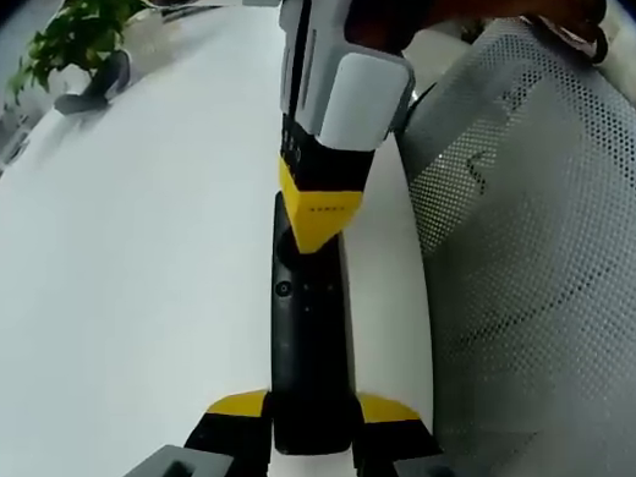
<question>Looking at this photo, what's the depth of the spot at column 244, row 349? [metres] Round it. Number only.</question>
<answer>0.13</answer>
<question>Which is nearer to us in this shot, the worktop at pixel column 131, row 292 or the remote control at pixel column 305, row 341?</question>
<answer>remote control</answer>
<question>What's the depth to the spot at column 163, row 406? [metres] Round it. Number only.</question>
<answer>0.11</answer>
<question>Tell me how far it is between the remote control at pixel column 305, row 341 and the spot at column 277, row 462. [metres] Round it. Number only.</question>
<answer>0.07</answer>
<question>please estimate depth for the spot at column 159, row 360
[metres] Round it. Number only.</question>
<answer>0.12</answer>
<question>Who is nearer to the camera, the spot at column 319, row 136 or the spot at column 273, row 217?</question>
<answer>spot at column 319, row 136</answer>
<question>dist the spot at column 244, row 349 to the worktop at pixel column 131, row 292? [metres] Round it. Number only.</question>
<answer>0.09</answer>
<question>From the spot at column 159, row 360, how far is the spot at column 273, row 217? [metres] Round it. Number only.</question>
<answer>0.12</answer>
